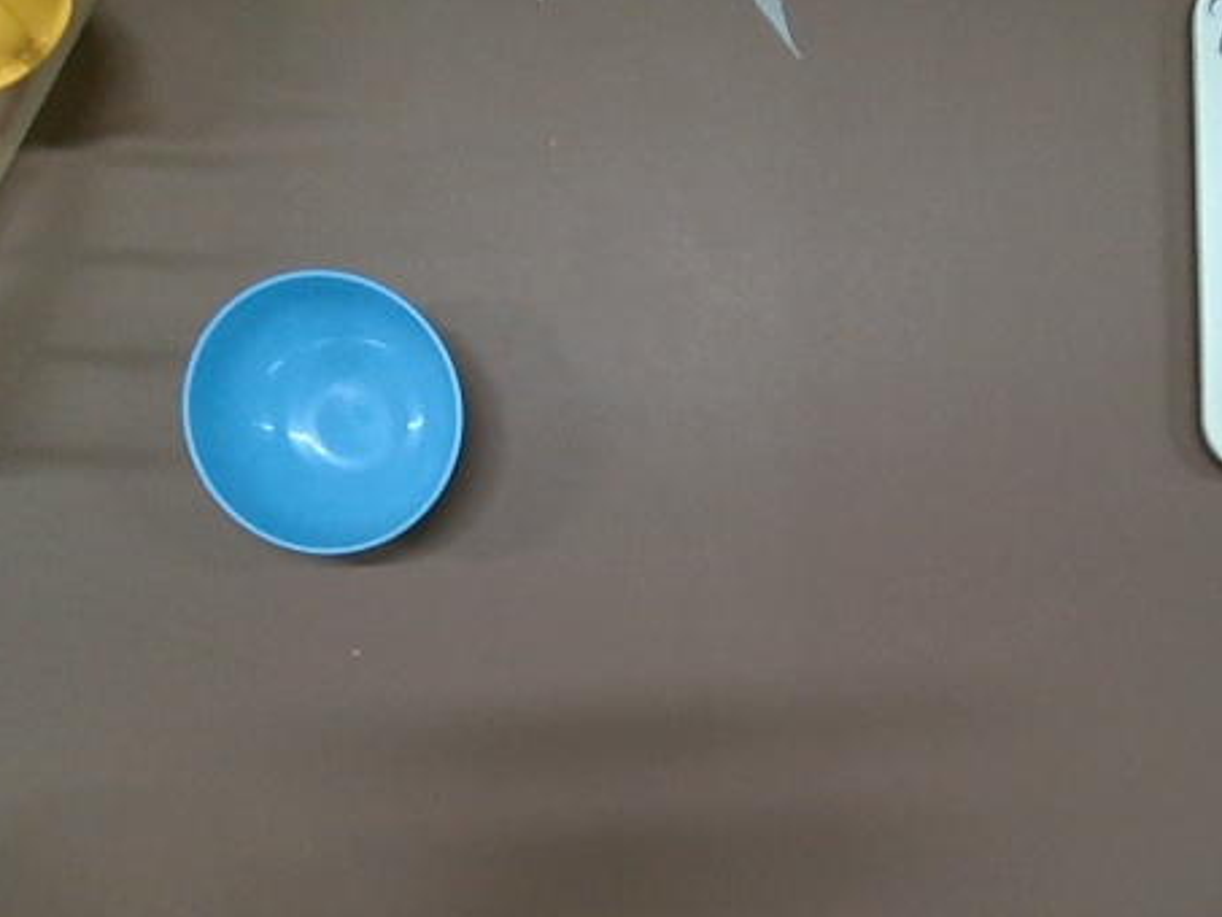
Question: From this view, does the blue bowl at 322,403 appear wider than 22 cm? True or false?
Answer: False.

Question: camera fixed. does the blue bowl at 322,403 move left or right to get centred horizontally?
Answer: Right.

